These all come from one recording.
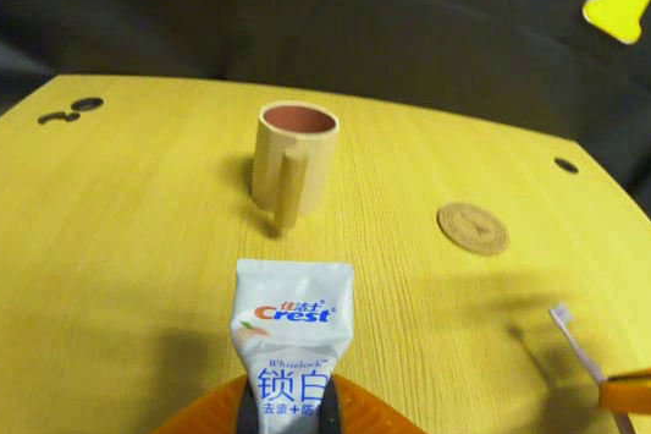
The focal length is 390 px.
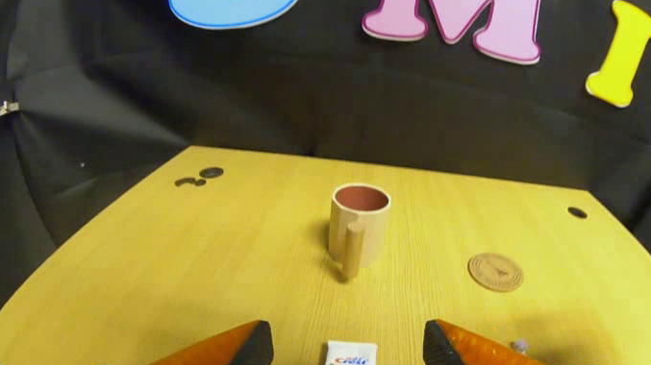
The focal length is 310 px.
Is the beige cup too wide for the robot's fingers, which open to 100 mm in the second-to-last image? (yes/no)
no
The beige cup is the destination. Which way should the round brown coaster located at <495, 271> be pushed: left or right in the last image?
left
